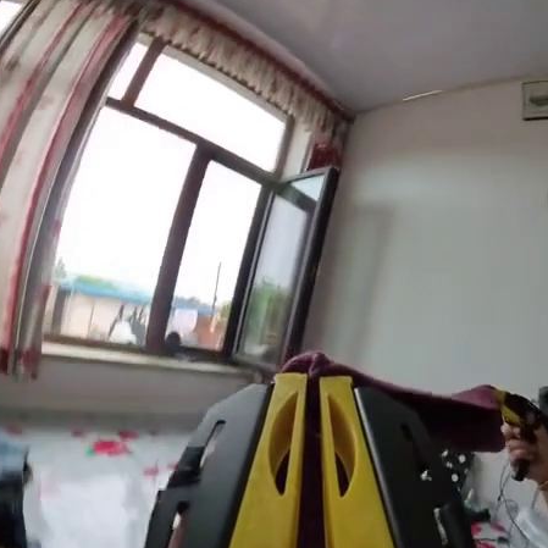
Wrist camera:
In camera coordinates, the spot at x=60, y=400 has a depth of 1837 millimeters.
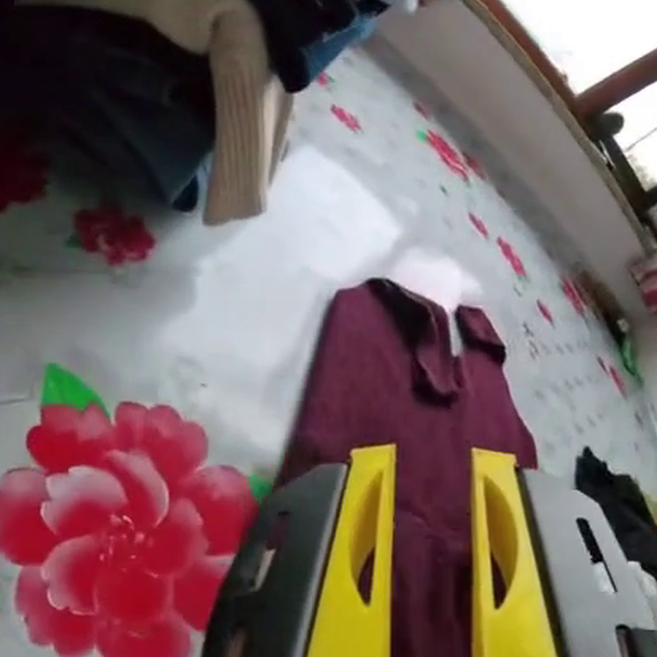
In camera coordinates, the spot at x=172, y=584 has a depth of 321 millimeters.
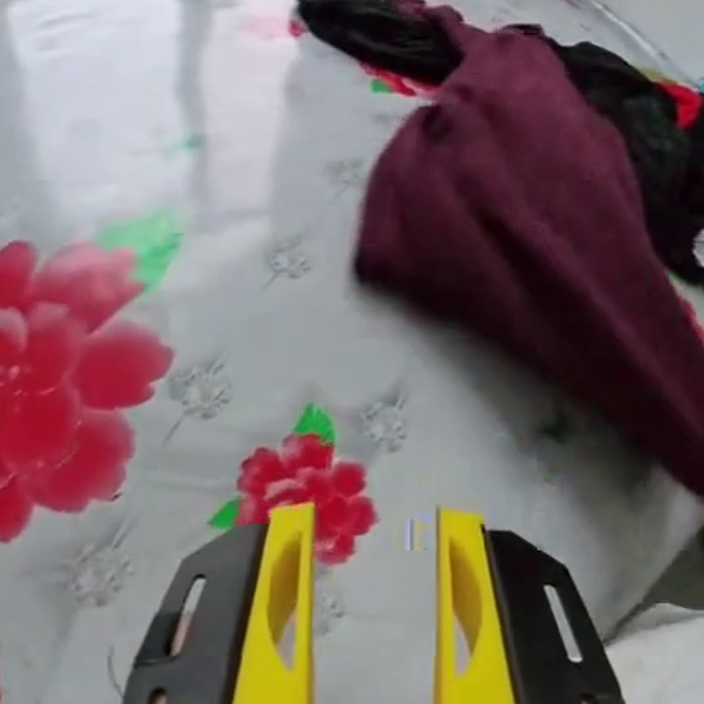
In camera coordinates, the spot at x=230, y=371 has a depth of 327 millimeters.
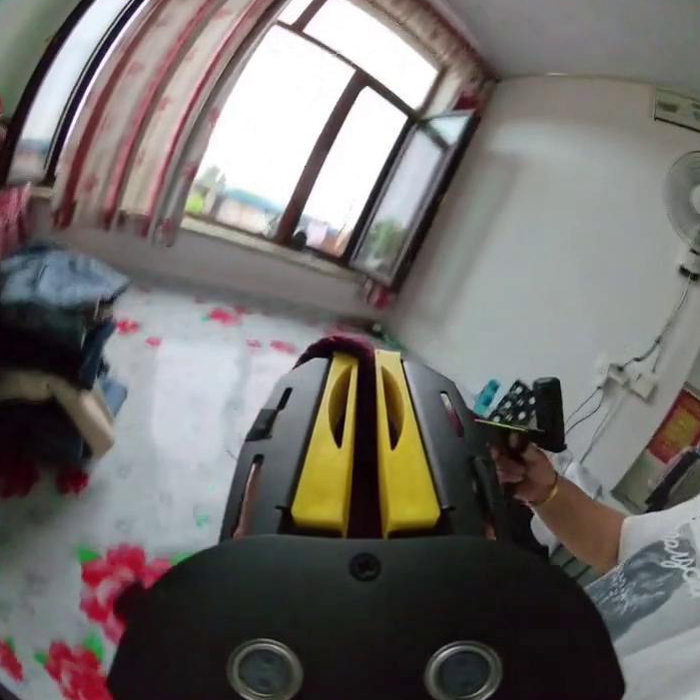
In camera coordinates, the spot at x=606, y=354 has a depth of 1224 millimeters.
